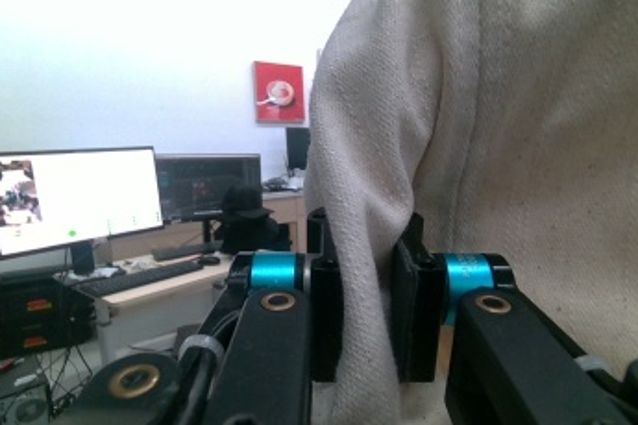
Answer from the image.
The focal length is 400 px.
width check, the cap at <241, 204> vs 3 inches: is it wider
yes

Estimate depth: the cap at <241, 204>. Round it.
~70 inches

How far apart are the cloth at <513, 115> and the cap at <241, 204> in real space, point to point? Round it.
~67 inches

Let me know the depth of the cloth at <513, 115>. Round it.
~5 inches

